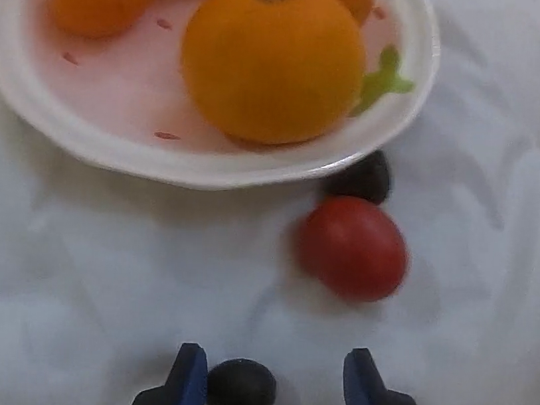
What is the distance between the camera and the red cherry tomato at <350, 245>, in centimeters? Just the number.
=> 13
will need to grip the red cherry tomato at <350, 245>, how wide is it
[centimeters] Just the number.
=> 4
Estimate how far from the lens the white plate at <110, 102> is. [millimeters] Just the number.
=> 137
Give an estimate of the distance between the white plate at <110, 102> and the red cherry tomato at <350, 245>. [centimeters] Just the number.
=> 10
